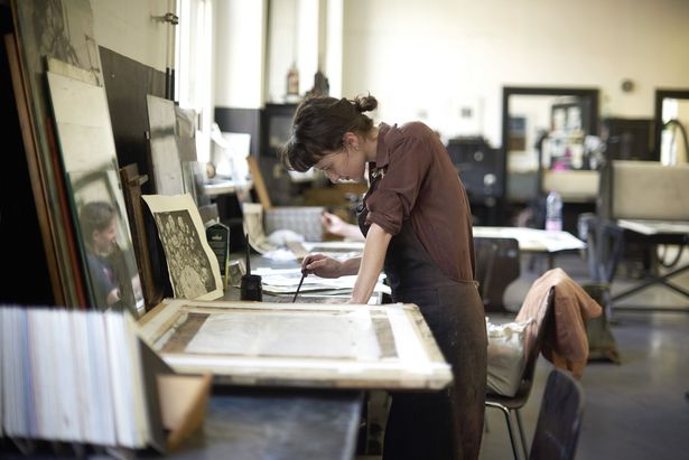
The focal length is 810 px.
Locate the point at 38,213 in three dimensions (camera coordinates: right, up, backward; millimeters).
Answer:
(-621, 34, -1651)

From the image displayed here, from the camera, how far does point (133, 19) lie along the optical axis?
3.10m

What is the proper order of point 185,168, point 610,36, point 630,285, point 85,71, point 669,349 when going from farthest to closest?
point 610,36
point 630,285
point 669,349
point 185,168
point 85,71

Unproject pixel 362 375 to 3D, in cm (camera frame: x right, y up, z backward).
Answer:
(3, -27, -153)

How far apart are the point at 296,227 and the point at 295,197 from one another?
8.53 ft

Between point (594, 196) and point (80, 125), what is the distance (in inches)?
432

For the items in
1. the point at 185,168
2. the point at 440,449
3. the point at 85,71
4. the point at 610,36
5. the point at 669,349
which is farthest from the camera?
the point at 610,36

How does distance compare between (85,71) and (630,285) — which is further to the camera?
(630,285)

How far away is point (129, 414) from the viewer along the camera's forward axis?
1.25 m

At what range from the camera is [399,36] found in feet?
39.5

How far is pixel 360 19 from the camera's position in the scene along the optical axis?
1203cm

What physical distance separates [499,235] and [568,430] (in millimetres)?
4373

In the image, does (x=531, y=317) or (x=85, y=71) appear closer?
(x=85, y=71)

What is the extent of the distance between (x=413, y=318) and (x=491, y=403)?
1.21 m

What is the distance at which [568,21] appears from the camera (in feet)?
39.7

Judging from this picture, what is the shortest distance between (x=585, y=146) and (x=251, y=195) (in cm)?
805

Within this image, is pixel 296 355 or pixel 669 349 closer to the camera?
pixel 296 355

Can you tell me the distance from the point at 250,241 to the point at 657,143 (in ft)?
31.1

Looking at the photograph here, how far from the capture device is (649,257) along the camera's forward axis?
10.1m

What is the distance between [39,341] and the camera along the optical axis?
49.7 inches

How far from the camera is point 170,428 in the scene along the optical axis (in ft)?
4.32

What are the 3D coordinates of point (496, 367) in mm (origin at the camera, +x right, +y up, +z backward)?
(590, -534, -3150)

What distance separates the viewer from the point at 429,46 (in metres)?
12.0
